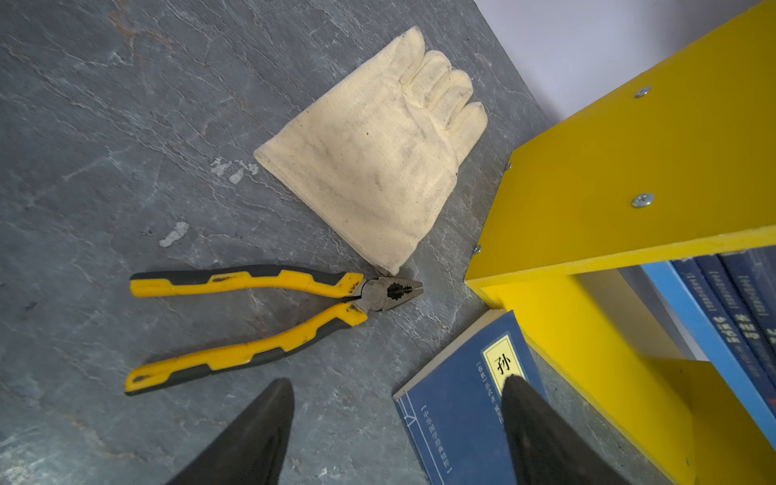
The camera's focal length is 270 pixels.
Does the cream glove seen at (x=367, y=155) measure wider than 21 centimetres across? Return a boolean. False
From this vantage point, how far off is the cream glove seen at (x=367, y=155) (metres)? About 0.233 metres.
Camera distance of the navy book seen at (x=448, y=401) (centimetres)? About 21.2 centimetres.
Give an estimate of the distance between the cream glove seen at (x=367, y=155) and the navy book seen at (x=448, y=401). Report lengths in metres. About 0.197 metres.
